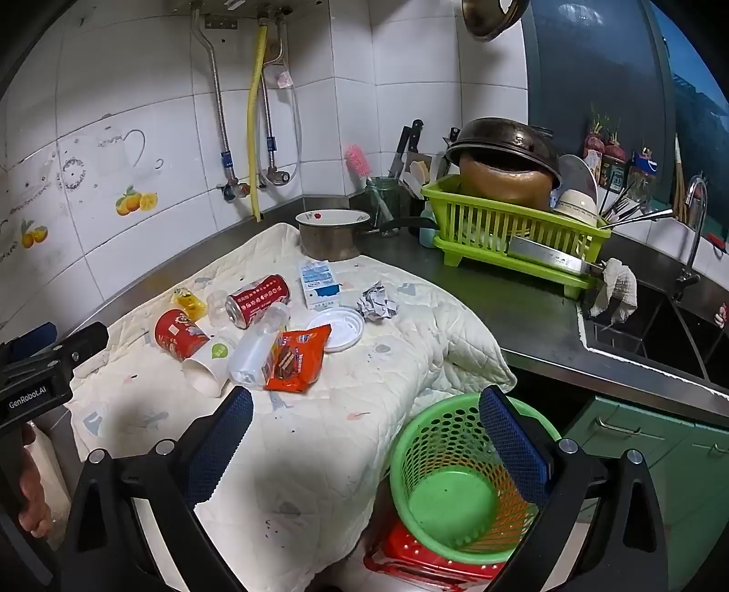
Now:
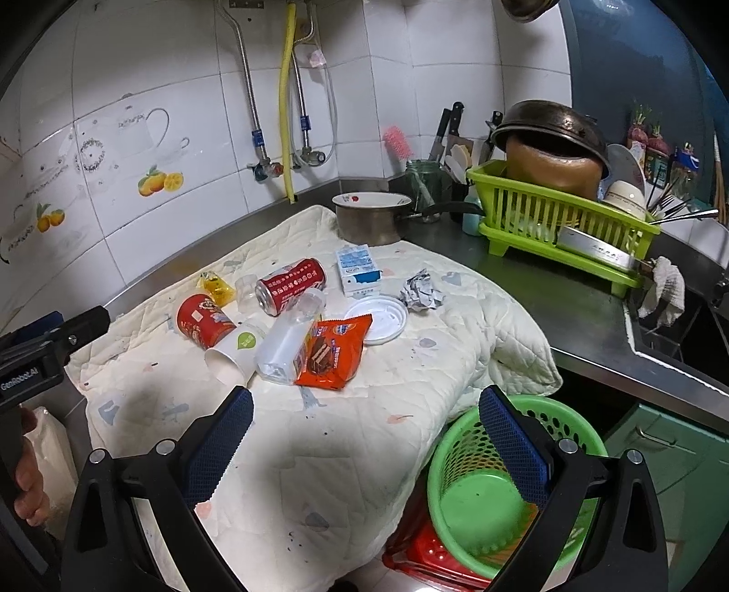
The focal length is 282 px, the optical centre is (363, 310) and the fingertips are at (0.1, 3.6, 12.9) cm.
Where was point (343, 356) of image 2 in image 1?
[306, 362]
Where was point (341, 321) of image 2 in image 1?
[303, 331]
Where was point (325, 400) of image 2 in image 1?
[292, 402]
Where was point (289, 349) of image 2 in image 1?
[258, 357]
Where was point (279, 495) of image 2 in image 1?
[254, 488]
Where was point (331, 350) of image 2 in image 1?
[295, 357]
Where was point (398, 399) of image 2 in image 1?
[357, 399]
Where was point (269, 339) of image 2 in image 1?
[240, 349]
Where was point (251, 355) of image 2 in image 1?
[224, 364]
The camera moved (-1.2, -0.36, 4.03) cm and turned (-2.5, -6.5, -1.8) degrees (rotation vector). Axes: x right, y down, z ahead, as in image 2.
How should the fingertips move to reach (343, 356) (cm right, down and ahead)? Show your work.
Same point in image 1: (306, 362)
Lens distortion: small
With the camera's turn undone = (306, 362) rotated by (2.5, 6.5, 1.8) degrees = (338, 347)
Parallax in y = 347 − 356 = -9 px, too small to triangulate
Depth ≈ 32.2 cm
Right of the camera = (x − centre x) × depth / focal length = (343 − 363) × 32.2 / 282 = -2.3 cm
Down from the camera = (y − centre y) × depth / focal length = (356 − 310) × 32.2 / 282 = 5.3 cm
Offset = (right, down, depth) − fingertips = (-2.3, 5.3, 32.2) − (0.1, 3.6, 12.9) = (-2.4, 1.7, 19.3) cm
Would the fingertips close on that exact spot? no
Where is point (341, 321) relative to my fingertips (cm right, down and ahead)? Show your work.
Same point in image 1: (303, 331)
Lens distortion: small
With the camera's turn undone = (303, 331) rotated by (2.5, 6.5, 1.8) degrees = (335, 317)
Parallax in x = 335 − 341 = -6 px, too small to triangulate
Depth ≈ 36.8 cm
Right of the camera = (x − centre x) × depth / focal length = (341 − 363) × 36.8 / 282 = -2.9 cm
Down from the camera = (y − centre y) × depth / focal length = (321 − 310) × 36.8 / 282 = 1.4 cm
Offset = (right, down, depth) − fingertips = (-2.9, 1.4, 36.8) − (0.1, 3.6, 12.9) = (-3.0, -2.2, 23.9) cm
Would the fingertips close on that exact spot? no
